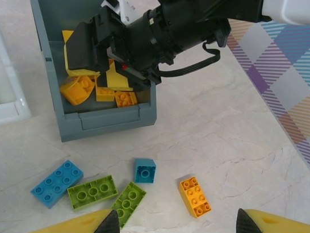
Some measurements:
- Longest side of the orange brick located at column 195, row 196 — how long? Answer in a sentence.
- Lengthwise, the orange brick located at column 195, row 196 comes in at around 6.2 centimeters.
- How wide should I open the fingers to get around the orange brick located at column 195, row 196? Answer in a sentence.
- Width-wise, the orange brick located at column 195, row 196 comes in at 3.6 centimeters.
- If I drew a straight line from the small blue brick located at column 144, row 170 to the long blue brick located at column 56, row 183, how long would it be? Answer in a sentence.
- The 3D distance between the small blue brick located at column 144, row 170 and the long blue brick located at column 56, row 183 comes to 12.8 centimeters.
